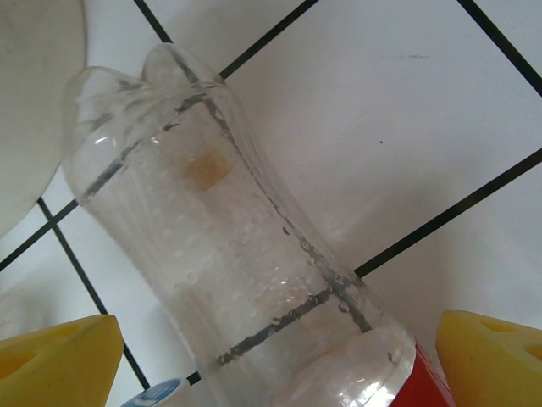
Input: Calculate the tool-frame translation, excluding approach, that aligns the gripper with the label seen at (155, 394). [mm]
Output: left: 52 millimeters; down: 65 millimeters
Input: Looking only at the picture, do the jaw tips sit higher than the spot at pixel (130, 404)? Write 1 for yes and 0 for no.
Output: 1
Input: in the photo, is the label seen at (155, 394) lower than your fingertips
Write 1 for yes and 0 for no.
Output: 1
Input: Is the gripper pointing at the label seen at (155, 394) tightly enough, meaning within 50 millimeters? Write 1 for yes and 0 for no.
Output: 0
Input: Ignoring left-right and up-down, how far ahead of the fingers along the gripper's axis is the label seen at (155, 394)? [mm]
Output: 25 millimeters
